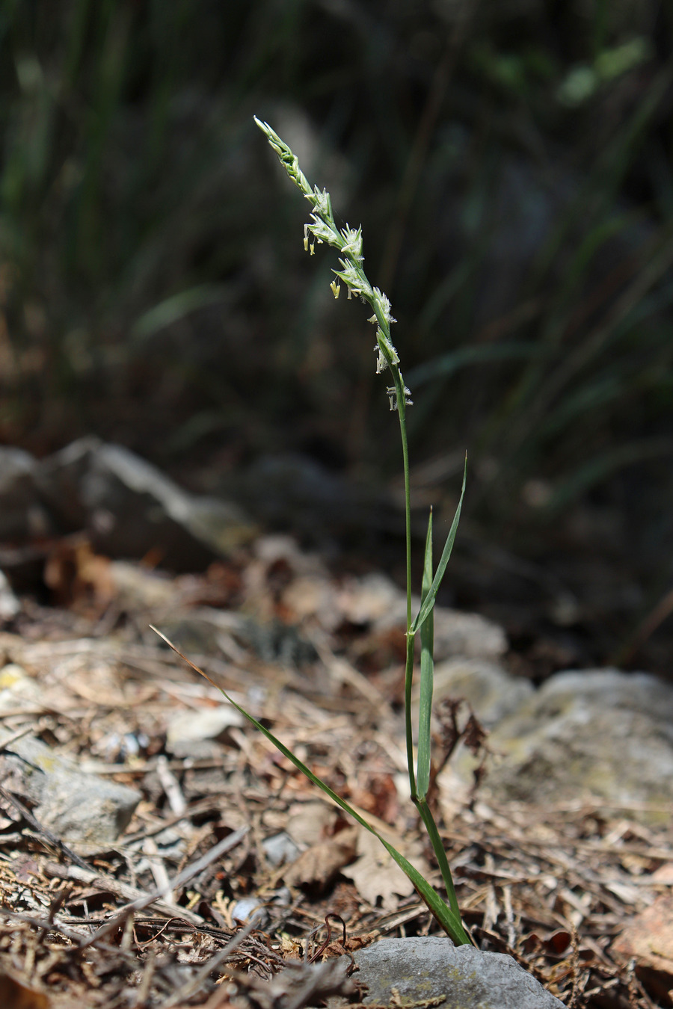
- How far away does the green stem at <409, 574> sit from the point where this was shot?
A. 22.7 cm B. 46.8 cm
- A. 22.7 cm
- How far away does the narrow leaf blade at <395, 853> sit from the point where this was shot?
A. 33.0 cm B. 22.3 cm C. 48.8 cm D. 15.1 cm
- B. 22.3 cm
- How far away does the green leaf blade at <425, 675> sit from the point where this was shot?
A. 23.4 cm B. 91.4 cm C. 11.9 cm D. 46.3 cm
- A. 23.4 cm
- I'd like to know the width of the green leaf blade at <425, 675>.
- 0.3 cm
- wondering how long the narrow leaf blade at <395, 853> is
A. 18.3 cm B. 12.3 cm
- B. 12.3 cm
